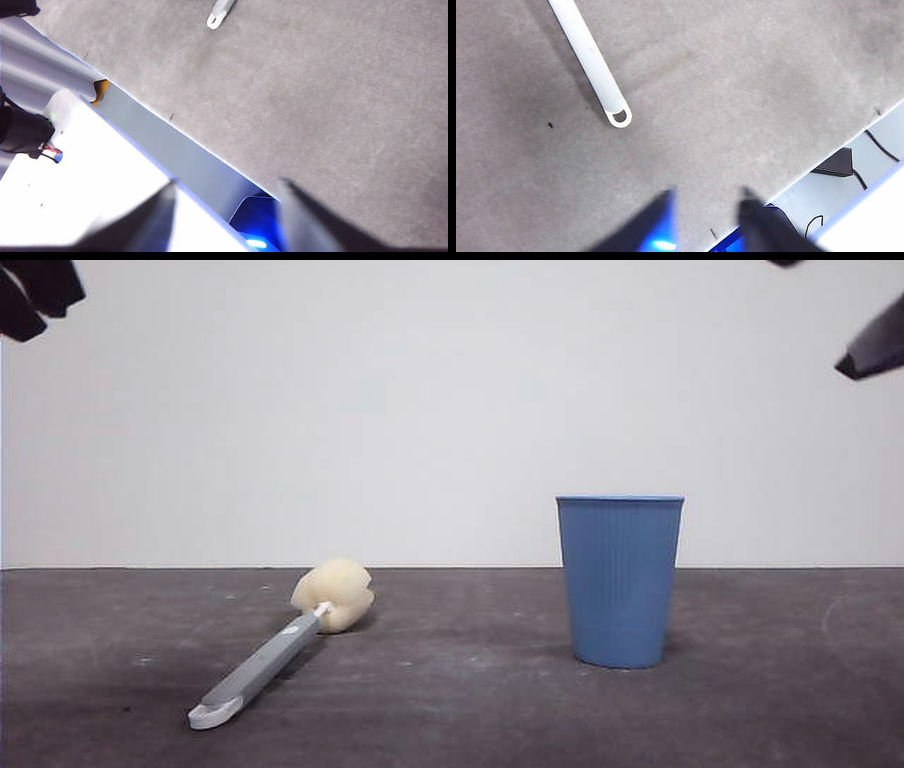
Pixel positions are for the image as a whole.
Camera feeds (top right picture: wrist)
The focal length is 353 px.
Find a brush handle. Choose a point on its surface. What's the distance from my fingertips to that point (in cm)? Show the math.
Where the fingertips would meet: at (706, 198), depth ≈ 13.3 cm
Brush handle: at (576, 38), depth ≈ 29.3 cm
Forward = object depth - fingertip depth = 29.3 - 13.3 = 16.0 cm
Right of the fingertips ≈ -10.7 cm
Down from the fingertips ≈ -10.0 cm
Straight-line distance = √(forward² + right² + down²) = √(16.0² + (-10.7)² + (-10.0)²) = 21.7 cm
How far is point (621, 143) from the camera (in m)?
0.296
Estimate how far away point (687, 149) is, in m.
0.309
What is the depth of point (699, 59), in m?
0.338
